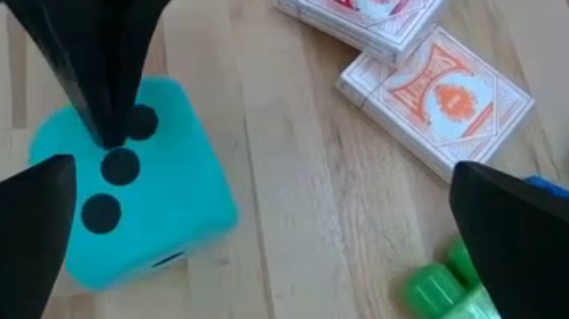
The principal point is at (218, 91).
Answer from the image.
Give three numbers, x, y, z, in mm: the position of the teal dotted die relative to the camera, with axes x right, y up, z forward.
[-27, -48, 222]
